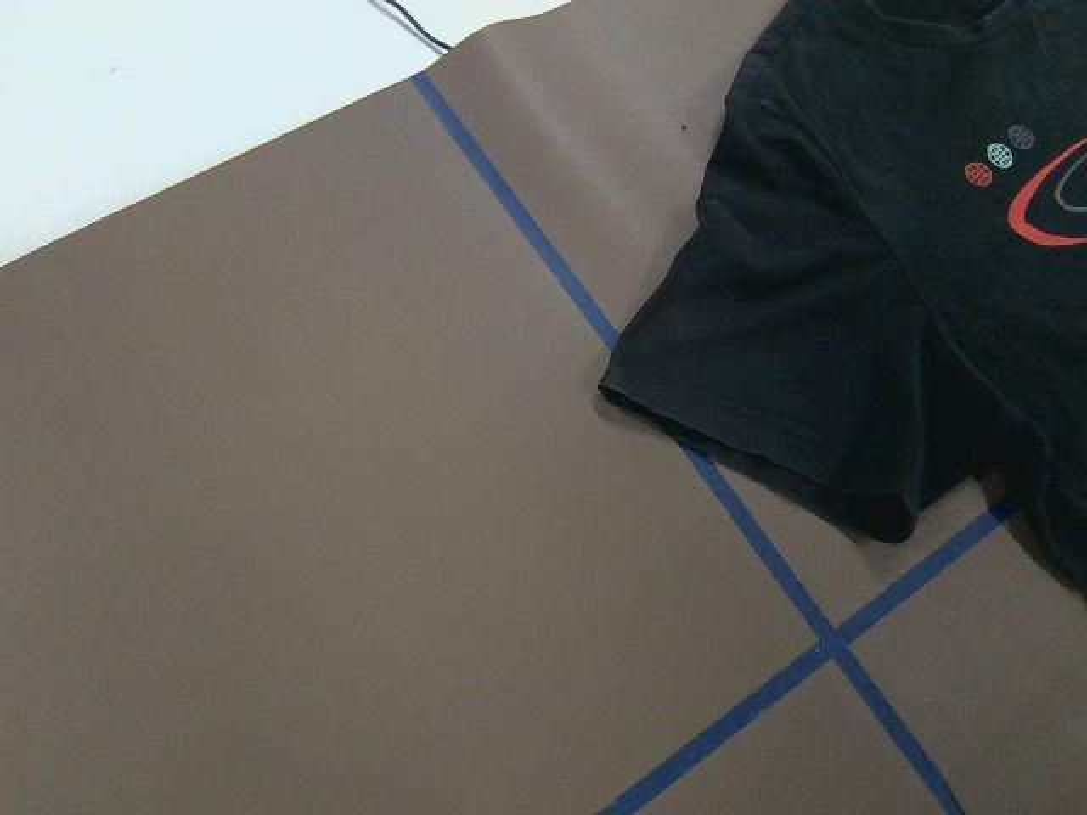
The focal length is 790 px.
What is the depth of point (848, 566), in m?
0.41
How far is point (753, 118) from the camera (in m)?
0.48
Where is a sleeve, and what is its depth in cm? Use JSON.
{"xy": [787, 352], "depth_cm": 43.7}
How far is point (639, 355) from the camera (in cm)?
42.8
